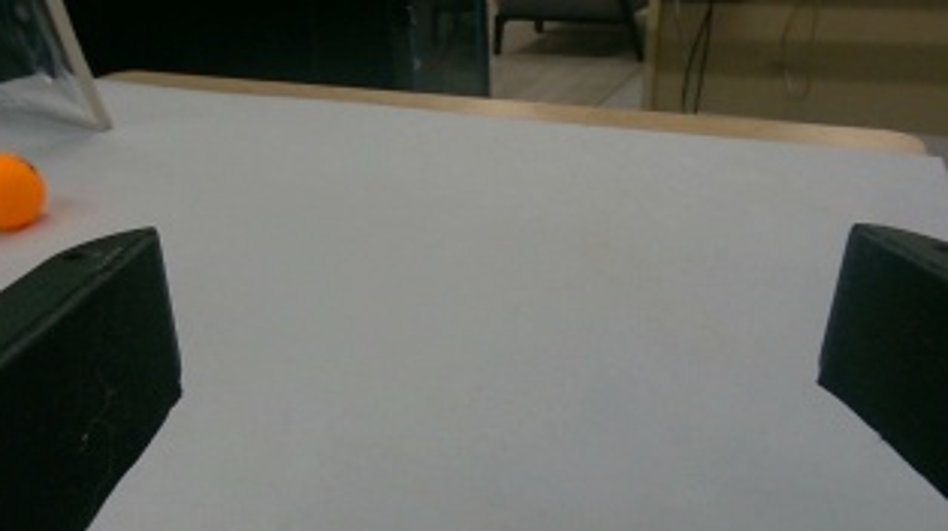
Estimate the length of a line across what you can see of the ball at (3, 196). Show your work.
Physical span: about 4.2 cm
Edges: (3, 152), (3, 230)
Span in the image = 230 - 152 = 78 px
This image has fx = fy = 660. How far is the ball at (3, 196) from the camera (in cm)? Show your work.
Depth = focal length * physical span / span in the image = 660 * 4.2 / 78 = 35.5 cm
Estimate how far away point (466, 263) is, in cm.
28.8
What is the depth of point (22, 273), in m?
0.311
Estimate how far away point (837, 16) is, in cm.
131.0
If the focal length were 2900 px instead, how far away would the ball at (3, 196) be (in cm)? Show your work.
Depth = focal length * physical span / span in the image = 2900 * 4.2 / 78 = 156.2 cm
